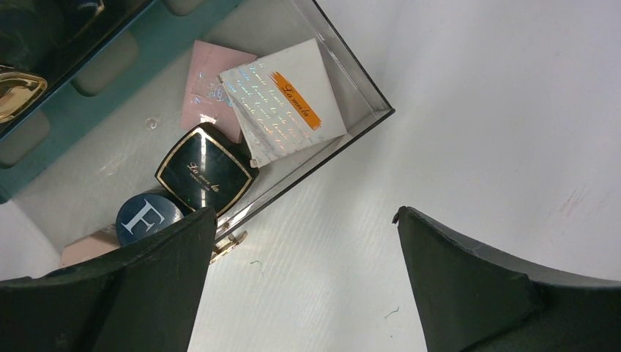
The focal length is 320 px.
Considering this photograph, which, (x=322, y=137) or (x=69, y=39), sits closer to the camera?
(x=69, y=39)

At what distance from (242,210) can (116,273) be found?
21.4 centimetres

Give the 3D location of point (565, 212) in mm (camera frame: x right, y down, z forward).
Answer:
(222, 30, 270)

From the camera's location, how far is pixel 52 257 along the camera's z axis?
0.305 meters

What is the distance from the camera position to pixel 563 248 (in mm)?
275

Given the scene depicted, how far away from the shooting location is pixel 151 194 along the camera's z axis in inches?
10.21

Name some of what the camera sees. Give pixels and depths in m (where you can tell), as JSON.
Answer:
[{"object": "black square compact", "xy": [205, 177], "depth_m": 0.255}, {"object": "pink square", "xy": [208, 83], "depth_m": 0.255}, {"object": "clear drawer", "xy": [132, 147]}]

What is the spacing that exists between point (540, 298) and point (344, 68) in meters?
0.236

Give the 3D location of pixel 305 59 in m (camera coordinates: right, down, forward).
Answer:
(-0.002, -0.090, 0.241)

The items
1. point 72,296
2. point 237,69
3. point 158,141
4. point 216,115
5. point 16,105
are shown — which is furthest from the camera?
point 158,141

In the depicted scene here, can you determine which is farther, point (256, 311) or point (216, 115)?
point (256, 311)

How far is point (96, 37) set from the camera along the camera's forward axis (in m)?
0.176

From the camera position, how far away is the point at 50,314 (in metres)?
0.055

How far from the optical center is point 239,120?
0.807 feet

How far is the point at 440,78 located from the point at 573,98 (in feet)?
0.358

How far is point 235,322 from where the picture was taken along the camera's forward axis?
0.304 meters

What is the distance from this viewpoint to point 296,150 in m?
0.253

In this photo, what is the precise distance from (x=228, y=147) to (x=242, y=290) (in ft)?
0.458
